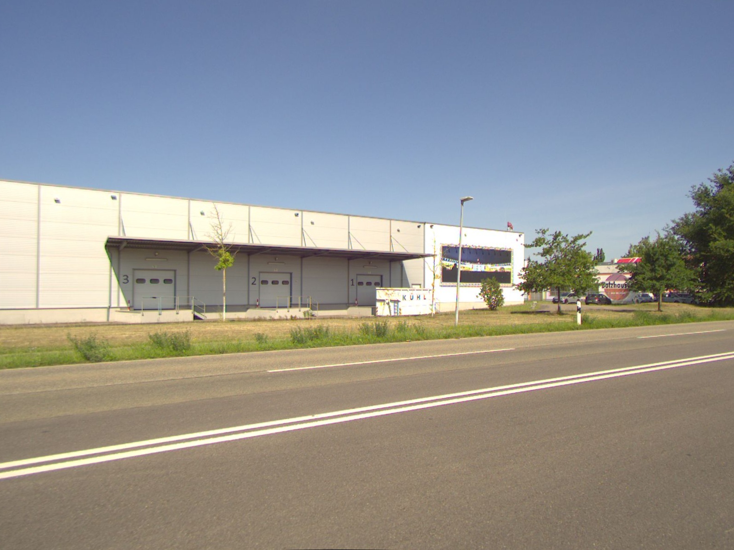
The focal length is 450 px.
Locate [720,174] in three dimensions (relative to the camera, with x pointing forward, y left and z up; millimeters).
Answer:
(53774, -40004, 11001)

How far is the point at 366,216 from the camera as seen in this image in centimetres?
4520

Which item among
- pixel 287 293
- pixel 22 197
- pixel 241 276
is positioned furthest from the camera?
pixel 287 293

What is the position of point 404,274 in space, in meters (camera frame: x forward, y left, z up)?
(47.69, -3.90, 0.08)

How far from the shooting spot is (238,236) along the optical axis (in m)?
37.8

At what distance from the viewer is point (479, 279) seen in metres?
48.6

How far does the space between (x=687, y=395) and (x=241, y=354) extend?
26.1 ft

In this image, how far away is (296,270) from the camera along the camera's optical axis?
40.8m

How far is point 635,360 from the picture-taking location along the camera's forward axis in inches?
353

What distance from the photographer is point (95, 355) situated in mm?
9137

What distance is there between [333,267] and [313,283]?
2629mm

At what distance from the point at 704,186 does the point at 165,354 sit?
64.3 metres

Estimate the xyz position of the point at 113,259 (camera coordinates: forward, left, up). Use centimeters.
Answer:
(3244, 1878, 111)

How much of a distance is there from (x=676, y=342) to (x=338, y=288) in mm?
32918

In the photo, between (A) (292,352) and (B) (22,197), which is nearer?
(A) (292,352)

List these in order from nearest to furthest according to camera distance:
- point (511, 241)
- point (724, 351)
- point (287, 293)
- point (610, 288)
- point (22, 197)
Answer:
1. point (724, 351)
2. point (22, 197)
3. point (287, 293)
4. point (511, 241)
5. point (610, 288)

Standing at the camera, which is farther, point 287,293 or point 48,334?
point 287,293

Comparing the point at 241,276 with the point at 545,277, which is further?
the point at 241,276

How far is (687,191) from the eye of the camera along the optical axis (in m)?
56.5

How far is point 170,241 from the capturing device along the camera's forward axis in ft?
106

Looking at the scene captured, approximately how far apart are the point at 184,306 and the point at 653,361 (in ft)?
103

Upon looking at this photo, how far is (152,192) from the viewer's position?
34.1m

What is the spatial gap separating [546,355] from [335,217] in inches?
1375
